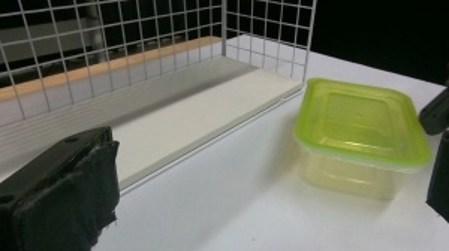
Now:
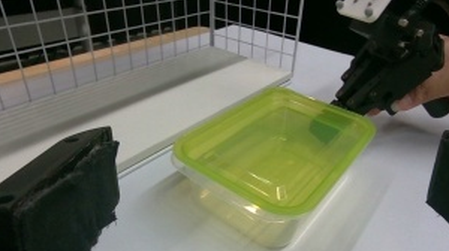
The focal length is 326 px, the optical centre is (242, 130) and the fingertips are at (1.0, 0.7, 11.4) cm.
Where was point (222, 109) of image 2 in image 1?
[235, 119]
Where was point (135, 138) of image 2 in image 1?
[151, 147]
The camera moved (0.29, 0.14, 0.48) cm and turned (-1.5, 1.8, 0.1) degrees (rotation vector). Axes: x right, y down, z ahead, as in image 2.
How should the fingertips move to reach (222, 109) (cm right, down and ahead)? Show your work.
In image 1: (235, 119)
Lens distortion: small
With the camera's turn undone = (235, 119) rotated by (1.5, -1.8, -0.1) degrees = (225, 110)
Parallax in x = 225 - 222 = 3 px, too small to triangulate
Estimated depth ≈ 35.7 cm
Right of the camera = (x - centre x) × depth / focal length = (222 - 242) × 35.7 / 326 = -2.2 cm
Down from the camera = (y - centre y) × depth / focal length = (109 - 130) × 35.7 / 326 = -2.3 cm
Offset = (right, down, depth) - fingertips = (-2.2, -2.3, 35.7) - (1.0, 0.7, 11.4) = (-3.2, -3.0, 24.3) cm
Between the fingers? no
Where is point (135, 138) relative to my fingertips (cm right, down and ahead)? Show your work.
In image 1: (151, 147)
Lens distortion: small
With the camera's turn undone = (151, 147) rotated by (1.5, -1.8, -0.1) degrees = (140, 139)
Parallax in x = 140 - 135 = 5 px, too small to triangulate
Estimated depth ≈ 30.1 cm
Right of the camera = (x - centre x) × depth / focal length = (135 - 242) × 30.1 / 326 = -9.9 cm
Down from the camera = (y - centre y) × depth / focal length = (138 - 130) × 30.1 / 326 = 0.7 cm
Offset = (right, down, depth) - fingertips = (-9.9, 0.7, 30.1) - (1.0, 0.7, 11.4) = (-10.9, 0.0, 18.7) cm
Between the fingers? no
